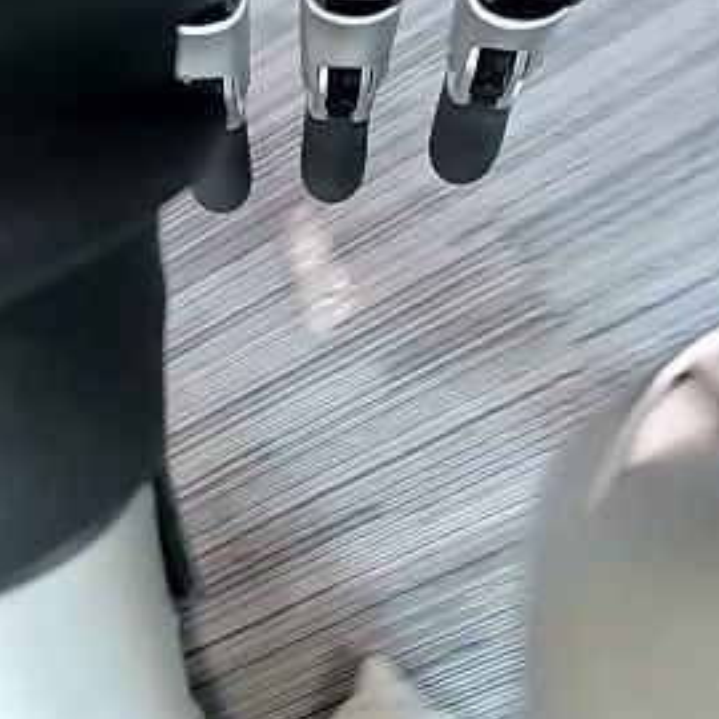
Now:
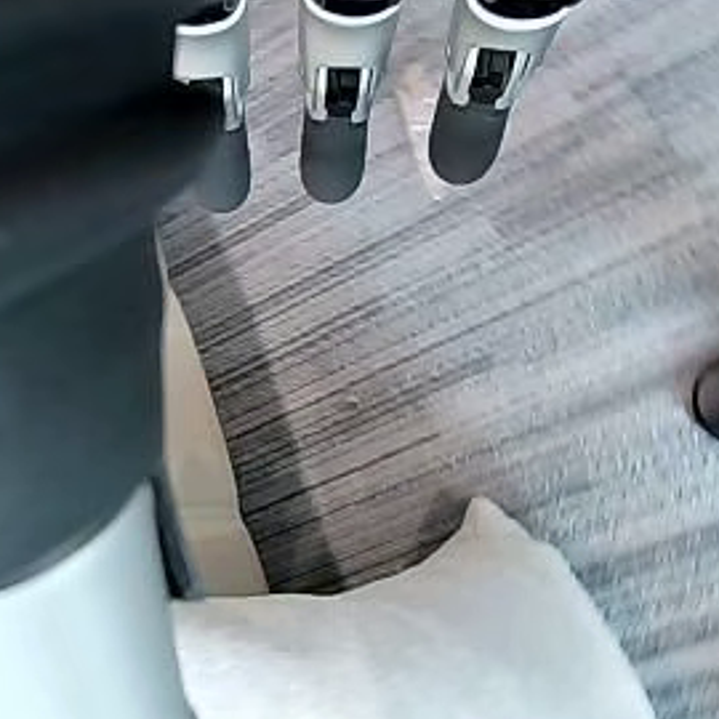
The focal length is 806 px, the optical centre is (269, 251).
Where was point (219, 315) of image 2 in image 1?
hidden
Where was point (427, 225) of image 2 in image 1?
[314, 366]
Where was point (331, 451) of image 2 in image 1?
[225, 606]
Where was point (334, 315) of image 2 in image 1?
[226, 459]
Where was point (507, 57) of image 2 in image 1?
on the gripper
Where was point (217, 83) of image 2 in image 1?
on the gripper
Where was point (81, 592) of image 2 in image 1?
on the gripper
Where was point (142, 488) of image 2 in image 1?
on the gripper
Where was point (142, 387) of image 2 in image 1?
on the gripper
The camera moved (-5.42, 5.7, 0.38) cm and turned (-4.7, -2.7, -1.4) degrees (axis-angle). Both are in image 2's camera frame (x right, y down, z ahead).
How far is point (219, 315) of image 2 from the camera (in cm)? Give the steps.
Match in image 1: hidden, so can't triangulate
Depth by eye: about 64.6 cm
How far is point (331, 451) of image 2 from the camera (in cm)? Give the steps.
Match in image 1: (225, 606)
Lens distortion: small
Corrected for the turn = (225, 606) rotated by (4.7, 2.7, 1.4) degrees = (256, 528)
Disparity in y = 528 - 451 = 77 px
Pixels from centre = 528 - 251 = 277 px
Depth = (focal length * move down - pixels from centre * move ahead) / disparity = (806 * 5.7 - 277 * 0.38) / 77 = (4594.2 - 105.26) / 77 = 4488.94 / 77 = 58.3 cm
